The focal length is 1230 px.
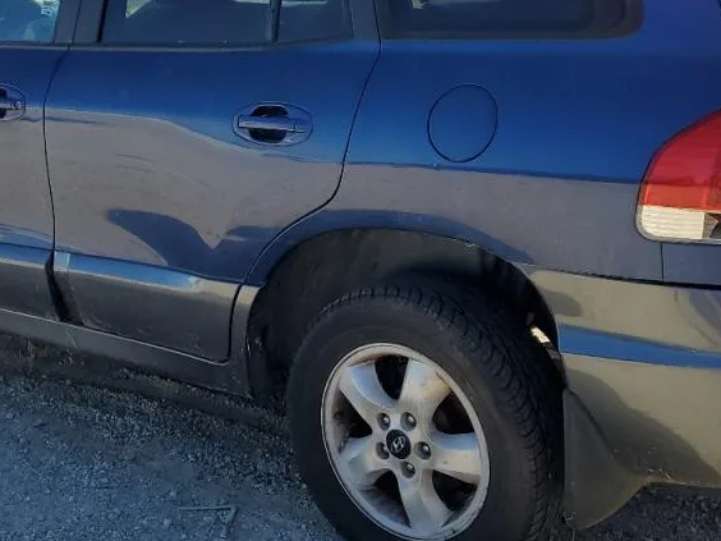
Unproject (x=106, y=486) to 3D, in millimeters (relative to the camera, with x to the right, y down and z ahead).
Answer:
(-762, 644, 3763)

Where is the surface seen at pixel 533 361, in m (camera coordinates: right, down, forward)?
(0.41, 0.21, 2.96)

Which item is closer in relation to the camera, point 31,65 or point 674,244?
point 674,244

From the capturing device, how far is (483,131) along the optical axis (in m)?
2.83

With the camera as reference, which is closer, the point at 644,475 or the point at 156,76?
the point at 644,475

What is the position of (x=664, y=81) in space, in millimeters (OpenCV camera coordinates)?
(653, -407, 2628)

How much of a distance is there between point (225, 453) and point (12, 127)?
1.22 metres

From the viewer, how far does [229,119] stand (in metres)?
3.25

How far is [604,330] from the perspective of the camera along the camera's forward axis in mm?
2761

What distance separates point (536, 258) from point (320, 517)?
1.17 meters

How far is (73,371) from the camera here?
4653 millimetres

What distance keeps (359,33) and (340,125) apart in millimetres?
250

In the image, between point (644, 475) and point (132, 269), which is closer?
point (644, 475)

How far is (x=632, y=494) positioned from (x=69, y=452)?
187cm

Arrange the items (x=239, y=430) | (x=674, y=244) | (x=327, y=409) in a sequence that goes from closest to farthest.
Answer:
(x=674, y=244), (x=327, y=409), (x=239, y=430)

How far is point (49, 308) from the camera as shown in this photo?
387cm

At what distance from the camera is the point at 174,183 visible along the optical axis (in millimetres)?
3395

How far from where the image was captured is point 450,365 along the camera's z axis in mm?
2964

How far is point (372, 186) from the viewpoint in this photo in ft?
9.80

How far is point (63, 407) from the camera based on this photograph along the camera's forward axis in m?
4.33

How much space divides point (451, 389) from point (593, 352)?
40 cm

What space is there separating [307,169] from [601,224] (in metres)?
0.79

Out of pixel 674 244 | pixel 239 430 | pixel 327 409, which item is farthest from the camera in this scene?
pixel 239 430
